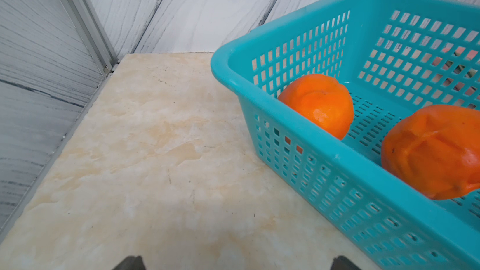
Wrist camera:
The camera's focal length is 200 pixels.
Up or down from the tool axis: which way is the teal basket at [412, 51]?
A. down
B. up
B
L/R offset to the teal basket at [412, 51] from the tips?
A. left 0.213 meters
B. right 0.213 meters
B
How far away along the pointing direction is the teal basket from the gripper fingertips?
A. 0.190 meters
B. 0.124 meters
A
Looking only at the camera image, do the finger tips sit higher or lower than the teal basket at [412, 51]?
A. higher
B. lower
B
